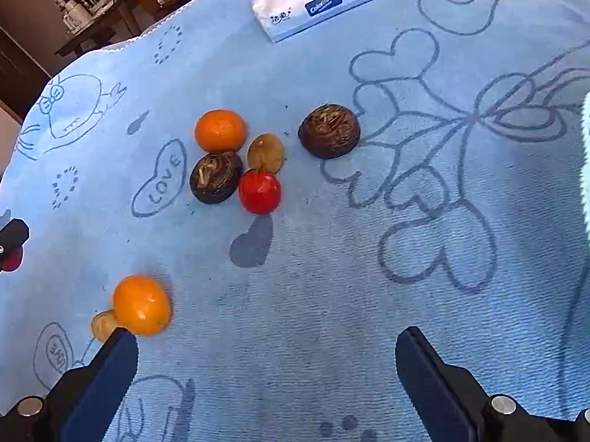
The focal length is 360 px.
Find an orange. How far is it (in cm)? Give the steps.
Pixel: (142, 304)
Edge pixels: (142, 274), (142, 336)
Span in the image = 336 − 274 = 62 px
Actual span ≈ 3.9 cm
Depth = focal length × actual span ÷ span in the image = 360 × 3.9 ÷ 62 = 22.6 cm
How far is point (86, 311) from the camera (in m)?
0.274
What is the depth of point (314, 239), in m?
0.202
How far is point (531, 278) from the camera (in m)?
0.130
